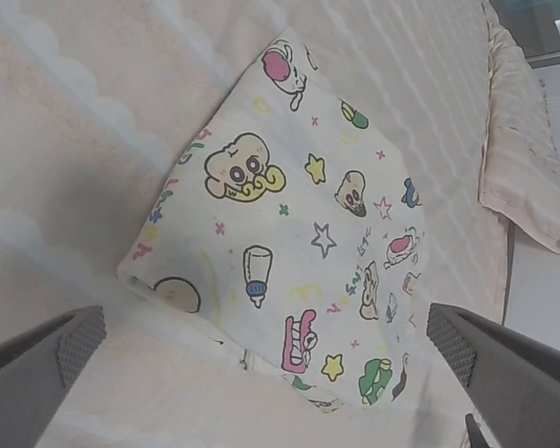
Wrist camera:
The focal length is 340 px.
Estimate how far from the lens the surface at (360, 342) is. (Unit: cm) -> ~28.2 cm
From where this photo was taken, how far away is the surface at (441, 255), in cm? -> ~52.6 cm
depth check: the surface at (450, 431) vs the surface at (110, 364), which is farther -> the surface at (450, 431)
